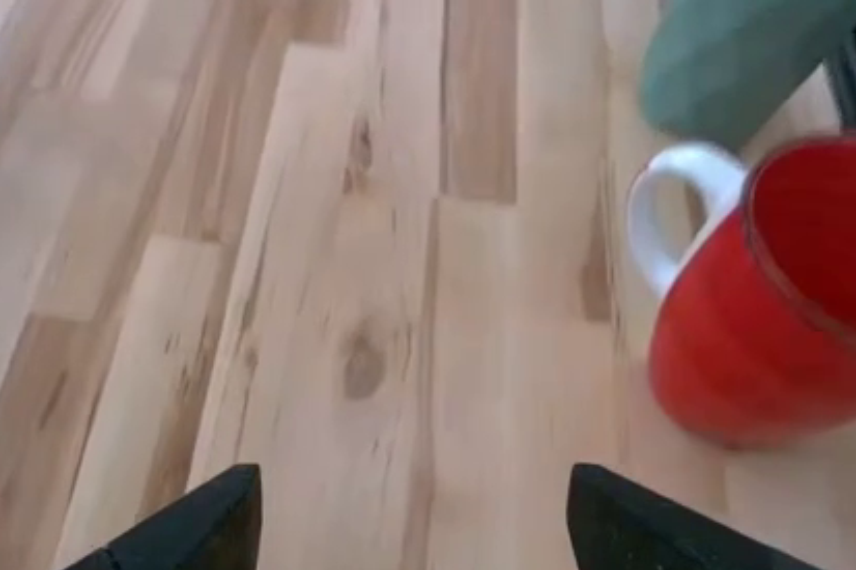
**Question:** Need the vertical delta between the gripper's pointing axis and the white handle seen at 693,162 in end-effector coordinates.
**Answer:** 0.047 m up

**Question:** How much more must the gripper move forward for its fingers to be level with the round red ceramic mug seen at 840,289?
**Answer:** 0.159 m

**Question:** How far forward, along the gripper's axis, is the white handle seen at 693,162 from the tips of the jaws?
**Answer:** 0.155 m

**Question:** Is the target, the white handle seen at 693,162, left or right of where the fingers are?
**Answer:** right

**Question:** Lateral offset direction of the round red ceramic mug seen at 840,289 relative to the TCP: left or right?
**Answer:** right

